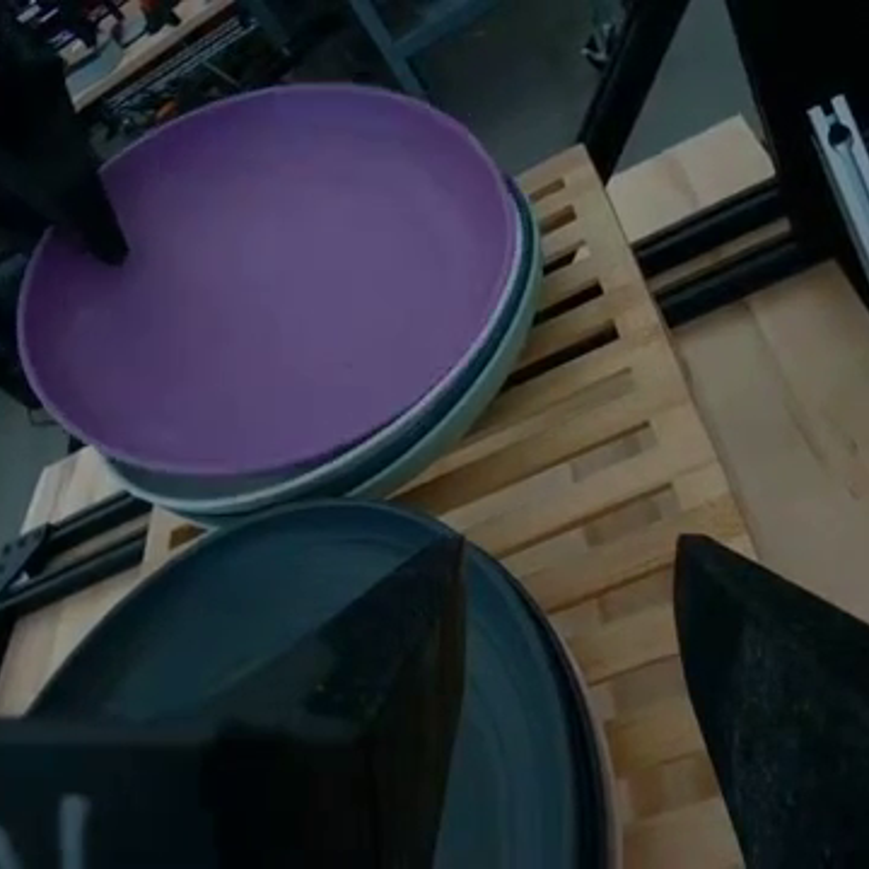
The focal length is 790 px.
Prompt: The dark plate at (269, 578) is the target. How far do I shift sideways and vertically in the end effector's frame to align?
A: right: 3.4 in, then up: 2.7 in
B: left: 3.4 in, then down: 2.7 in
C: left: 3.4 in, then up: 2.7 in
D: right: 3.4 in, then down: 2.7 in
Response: B

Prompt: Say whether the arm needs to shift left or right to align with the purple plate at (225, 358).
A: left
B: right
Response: A

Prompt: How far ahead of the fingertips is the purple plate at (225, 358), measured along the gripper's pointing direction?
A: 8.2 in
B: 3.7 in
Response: A

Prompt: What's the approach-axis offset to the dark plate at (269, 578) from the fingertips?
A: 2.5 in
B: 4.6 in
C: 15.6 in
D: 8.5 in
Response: B

